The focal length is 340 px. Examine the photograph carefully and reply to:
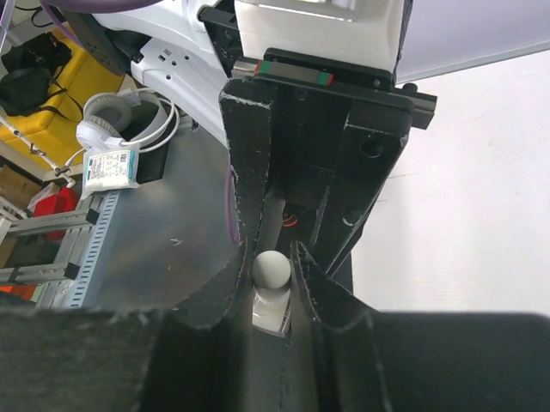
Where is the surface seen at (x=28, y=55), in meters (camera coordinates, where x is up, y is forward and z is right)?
(0.958, 2.052, -1.527)

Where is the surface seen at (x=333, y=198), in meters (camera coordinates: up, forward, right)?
(0.005, 0.136, 0.023)

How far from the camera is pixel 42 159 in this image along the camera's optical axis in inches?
86.76

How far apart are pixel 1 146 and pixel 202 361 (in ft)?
8.822

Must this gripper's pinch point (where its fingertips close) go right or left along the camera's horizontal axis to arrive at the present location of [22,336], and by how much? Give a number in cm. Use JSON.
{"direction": "left", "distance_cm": 2.4}

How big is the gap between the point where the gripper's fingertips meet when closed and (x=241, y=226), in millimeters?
19

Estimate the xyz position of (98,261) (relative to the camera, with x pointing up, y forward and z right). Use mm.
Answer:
(-101, 662, -353)

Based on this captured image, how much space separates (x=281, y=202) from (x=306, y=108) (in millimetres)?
61

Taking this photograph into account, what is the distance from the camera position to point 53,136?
2.049 metres

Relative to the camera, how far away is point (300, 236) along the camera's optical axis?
524mm

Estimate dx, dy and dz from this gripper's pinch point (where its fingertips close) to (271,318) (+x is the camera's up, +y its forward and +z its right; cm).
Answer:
(-3.2, 0.4, -0.1)

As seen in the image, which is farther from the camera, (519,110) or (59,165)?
(59,165)

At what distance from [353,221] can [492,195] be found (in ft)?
1.387

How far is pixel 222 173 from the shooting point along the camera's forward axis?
0.660 metres

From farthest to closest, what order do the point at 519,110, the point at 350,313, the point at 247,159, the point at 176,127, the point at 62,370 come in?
the point at 176,127, the point at 519,110, the point at 247,159, the point at 350,313, the point at 62,370

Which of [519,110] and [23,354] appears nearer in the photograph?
[23,354]

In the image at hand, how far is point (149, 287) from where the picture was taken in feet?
1.924

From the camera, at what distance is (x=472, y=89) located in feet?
1.848

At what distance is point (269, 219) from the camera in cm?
16.2

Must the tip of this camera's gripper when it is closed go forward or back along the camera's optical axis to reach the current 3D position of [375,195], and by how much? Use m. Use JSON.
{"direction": "back", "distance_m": 0.020}

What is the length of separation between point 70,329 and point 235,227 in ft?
1.815

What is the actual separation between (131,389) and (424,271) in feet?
1.541

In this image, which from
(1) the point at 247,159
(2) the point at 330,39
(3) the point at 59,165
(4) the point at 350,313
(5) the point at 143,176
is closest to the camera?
(4) the point at 350,313

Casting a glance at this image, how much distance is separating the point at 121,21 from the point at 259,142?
0.275 m

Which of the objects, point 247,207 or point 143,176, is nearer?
point 247,207

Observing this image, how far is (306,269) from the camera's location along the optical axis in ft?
0.356

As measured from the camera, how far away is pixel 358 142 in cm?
11.5
